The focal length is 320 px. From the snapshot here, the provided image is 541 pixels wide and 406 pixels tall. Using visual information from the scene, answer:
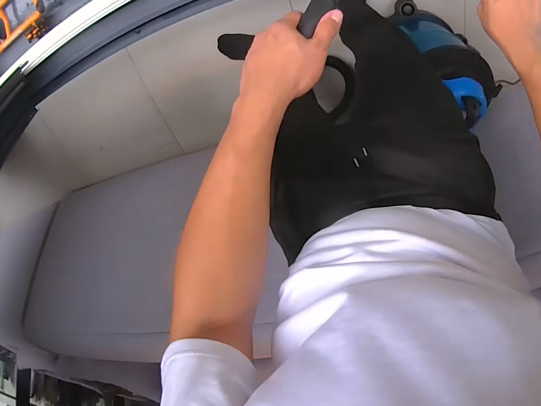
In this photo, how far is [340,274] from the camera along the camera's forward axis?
0.283 meters

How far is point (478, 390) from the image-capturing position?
123 mm

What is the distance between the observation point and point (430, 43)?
731 millimetres

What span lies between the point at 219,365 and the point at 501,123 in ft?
3.006

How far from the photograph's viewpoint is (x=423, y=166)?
0.388 m

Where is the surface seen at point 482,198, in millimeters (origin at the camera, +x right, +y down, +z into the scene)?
(268, -2, 349)

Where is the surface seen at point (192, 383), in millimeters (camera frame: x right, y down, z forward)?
(-75, 149, 237)

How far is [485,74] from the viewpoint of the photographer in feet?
2.225

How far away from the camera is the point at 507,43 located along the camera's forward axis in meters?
0.262

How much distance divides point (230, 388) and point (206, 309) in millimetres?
74

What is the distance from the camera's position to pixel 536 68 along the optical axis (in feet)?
0.779

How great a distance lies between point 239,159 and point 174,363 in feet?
0.634

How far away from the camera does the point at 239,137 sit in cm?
28.7

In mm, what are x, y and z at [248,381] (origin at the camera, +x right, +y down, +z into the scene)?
(-27, 151, 247)

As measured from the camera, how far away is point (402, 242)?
0.269m
